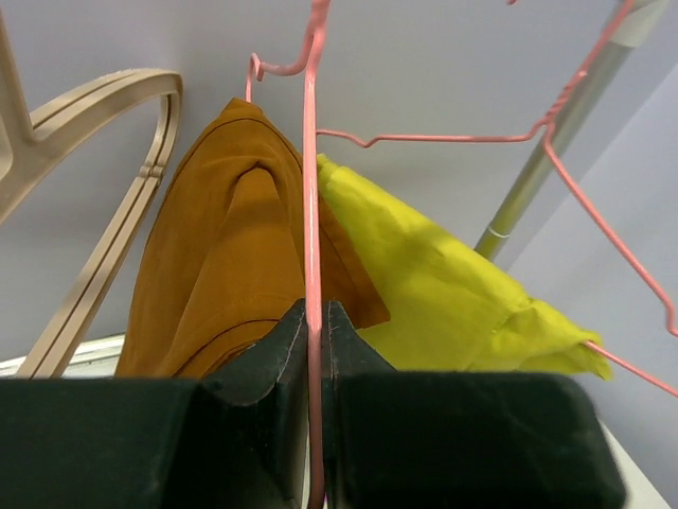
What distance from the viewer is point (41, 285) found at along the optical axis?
43.0 cm

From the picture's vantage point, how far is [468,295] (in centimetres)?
31.8

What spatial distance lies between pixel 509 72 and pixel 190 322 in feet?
1.410

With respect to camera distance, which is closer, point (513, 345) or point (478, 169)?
point (513, 345)

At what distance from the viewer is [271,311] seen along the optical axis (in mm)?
190

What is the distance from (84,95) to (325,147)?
26.2 cm

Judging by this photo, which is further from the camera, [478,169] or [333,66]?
[478,169]

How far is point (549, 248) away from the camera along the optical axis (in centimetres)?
72.6

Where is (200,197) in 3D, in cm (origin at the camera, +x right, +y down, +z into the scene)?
(-8.0, -3.8, 24.6)

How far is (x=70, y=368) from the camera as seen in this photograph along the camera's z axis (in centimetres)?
50.8

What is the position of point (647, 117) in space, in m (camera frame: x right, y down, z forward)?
(0.434, -0.199, 0.567)

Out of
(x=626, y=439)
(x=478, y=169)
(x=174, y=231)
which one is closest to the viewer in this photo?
(x=174, y=231)

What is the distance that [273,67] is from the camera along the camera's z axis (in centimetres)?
34.3

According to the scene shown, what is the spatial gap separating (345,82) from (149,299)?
0.261m

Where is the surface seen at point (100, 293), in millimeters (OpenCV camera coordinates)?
(-131, 18, 230)

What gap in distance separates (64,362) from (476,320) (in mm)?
269

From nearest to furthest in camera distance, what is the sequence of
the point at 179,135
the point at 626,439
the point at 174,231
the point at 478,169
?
the point at 174,231, the point at 179,135, the point at 478,169, the point at 626,439

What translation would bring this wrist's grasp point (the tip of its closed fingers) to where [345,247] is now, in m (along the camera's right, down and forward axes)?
(0.015, -0.029, 0.224)

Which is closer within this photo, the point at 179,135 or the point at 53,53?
the point at 53,53

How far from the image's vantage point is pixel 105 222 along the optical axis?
0.403 meters

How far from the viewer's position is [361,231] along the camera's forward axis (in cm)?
36.3

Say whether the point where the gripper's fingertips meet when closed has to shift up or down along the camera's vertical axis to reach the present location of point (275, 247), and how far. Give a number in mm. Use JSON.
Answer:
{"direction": "up", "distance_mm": 24}

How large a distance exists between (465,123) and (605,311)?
0.409 meters

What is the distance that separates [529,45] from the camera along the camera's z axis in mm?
427

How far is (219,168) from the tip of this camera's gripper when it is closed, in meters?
0.139

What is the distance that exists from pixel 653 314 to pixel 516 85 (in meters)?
0.402

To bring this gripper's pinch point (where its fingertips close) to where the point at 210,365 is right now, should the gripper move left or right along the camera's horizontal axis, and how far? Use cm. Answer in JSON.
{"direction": "left", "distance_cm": 4.6}
